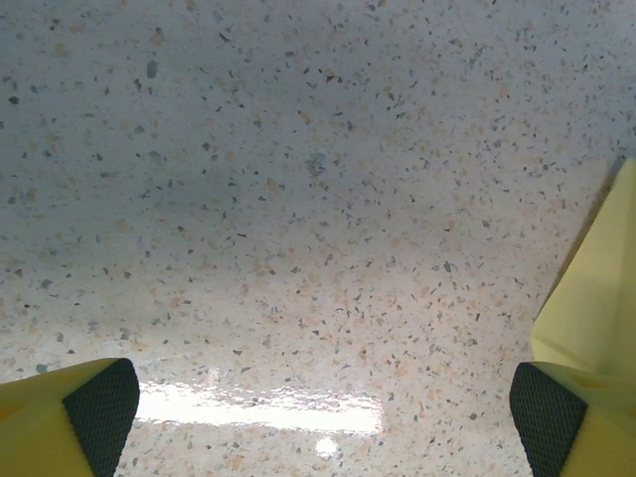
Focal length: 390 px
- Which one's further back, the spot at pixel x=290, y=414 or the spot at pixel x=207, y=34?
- the spot at pixel x=290, y=414
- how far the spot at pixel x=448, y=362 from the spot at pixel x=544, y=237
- 7.4 centimeters
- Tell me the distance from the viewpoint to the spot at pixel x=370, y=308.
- 15.9 centimeters
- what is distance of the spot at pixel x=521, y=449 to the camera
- 19.1 centimeters
